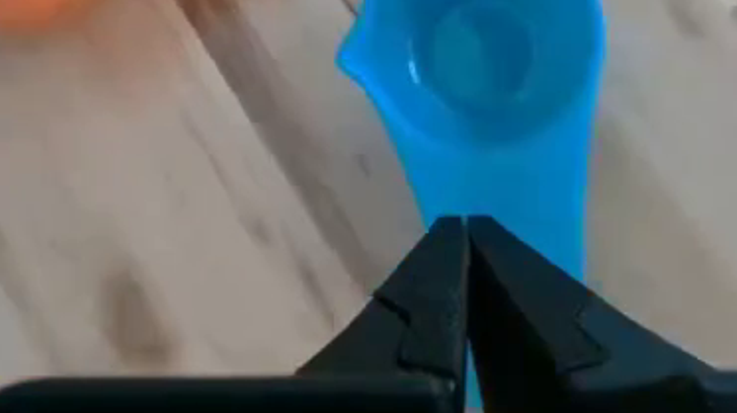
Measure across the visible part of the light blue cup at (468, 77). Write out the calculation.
Physical size ≈ 6.4 cm
Edge pixels: (339, 65), (597, 90)
Size in pixels = √((597 - 339)² + (90 - 65)²) = 259 px
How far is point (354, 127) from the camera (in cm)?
19.3
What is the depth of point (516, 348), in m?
0.071
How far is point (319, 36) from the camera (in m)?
0.200
